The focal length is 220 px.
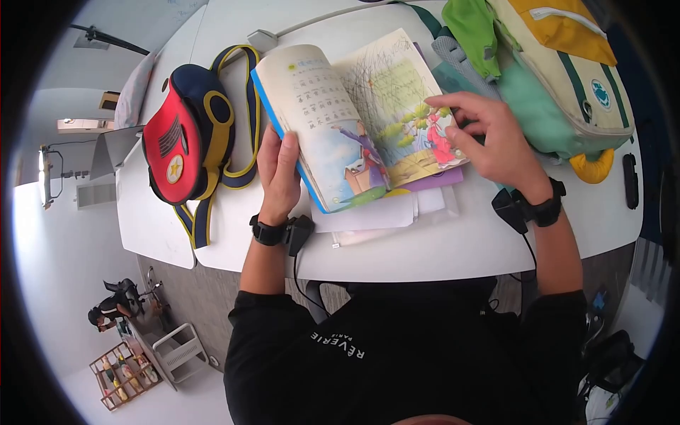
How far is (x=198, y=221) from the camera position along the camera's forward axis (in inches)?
16.08

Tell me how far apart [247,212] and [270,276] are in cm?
15.6

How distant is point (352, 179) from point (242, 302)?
30.0 cm

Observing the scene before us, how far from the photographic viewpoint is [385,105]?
0.253 metres

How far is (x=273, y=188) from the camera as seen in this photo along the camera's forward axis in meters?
0.239

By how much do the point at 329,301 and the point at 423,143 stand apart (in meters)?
1.194

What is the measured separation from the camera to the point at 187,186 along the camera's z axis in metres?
0.339

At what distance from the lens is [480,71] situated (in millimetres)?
202

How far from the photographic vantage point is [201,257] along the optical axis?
0.475 metres

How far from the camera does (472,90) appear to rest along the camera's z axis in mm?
235

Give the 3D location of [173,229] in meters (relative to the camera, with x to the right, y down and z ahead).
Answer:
(-0.552, 0.056, 0.525)

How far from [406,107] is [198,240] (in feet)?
1.605

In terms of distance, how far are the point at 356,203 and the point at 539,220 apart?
223mm

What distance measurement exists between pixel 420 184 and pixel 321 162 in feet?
0.416

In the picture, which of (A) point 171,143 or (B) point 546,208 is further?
(A) point 171,143

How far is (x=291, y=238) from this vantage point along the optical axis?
314mm

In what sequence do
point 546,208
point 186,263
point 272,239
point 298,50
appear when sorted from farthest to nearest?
1. point 186,263
2. point 272,239
3. point 298,50
4. point 546,208

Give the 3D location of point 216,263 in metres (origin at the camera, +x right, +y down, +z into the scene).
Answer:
(-0.330, 0.129, 0.464)

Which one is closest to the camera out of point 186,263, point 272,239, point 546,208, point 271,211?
point 546,208

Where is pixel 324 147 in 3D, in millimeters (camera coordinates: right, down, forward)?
(-25, -69, 222)

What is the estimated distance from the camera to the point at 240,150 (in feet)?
1.290

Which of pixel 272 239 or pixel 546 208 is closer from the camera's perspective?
pixel 546 208
